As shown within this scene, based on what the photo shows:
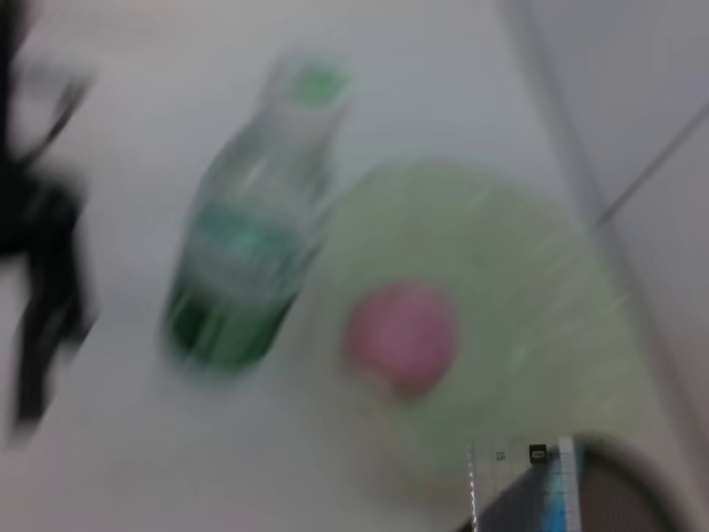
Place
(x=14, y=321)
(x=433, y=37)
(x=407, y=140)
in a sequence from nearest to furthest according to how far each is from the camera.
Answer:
(x=14, y=321), (x=407, y=140), (x=433, y=37)

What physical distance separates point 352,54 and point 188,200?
1.023 ft

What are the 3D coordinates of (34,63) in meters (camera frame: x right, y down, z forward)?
(-0.252, -0.157, 0.522)

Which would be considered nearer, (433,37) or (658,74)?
(658,74)

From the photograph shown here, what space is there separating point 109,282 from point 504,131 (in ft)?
1.43

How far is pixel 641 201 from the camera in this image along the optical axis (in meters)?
0.51

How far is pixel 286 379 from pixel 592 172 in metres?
0.32

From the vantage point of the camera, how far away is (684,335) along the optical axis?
466mm

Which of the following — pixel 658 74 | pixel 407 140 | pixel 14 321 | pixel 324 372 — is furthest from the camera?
pixel 407 140

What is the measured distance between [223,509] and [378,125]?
40.5cm

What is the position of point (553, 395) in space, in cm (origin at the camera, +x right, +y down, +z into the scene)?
(13.4, 8.9, 47.2)

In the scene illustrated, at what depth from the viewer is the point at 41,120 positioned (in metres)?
0.48

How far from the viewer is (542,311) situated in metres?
0.52

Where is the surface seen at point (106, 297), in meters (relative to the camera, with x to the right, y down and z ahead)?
(-0.153, 0.018, 0.406)

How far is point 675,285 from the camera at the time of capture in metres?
0.48

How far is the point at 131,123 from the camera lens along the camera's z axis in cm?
51.7

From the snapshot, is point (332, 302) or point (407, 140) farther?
point (407, 140)

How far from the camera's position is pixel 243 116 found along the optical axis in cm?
57.5

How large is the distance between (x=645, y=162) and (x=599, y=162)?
1.94 inches

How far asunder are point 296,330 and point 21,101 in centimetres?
26.4

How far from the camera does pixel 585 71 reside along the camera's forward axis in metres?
0.59

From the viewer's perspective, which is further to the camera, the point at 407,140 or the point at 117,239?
the point at 407,140

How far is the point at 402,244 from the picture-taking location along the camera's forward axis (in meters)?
0.49
